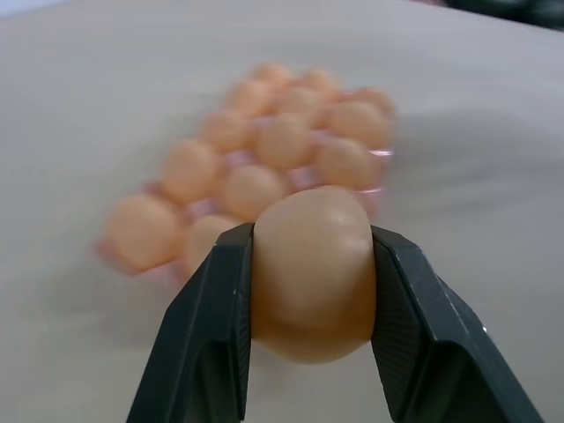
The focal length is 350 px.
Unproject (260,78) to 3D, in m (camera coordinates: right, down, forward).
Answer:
(-0.017, -0.106, 0.274)

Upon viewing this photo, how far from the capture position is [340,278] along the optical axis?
0.265ft

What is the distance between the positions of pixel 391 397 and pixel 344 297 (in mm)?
23

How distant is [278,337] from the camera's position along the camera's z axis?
85 mm

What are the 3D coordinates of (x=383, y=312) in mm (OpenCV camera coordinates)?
(23, 22, 78)

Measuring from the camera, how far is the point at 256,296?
0.09 m

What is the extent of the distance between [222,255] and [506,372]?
0.06 metres

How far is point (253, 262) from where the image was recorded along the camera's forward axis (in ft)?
0.29

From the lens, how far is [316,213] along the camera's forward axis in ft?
0.29

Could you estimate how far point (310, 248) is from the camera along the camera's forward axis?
8.3 cm

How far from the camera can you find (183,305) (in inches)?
2.65

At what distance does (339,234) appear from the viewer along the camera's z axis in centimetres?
8.4

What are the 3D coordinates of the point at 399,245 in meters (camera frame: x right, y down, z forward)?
(0.027, 0.008, 0.081)

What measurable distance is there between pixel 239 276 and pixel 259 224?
26 mm

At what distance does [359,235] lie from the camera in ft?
0.28

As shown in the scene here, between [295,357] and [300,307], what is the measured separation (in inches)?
0.62

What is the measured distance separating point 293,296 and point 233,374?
0.075ft

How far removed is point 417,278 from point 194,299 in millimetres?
45
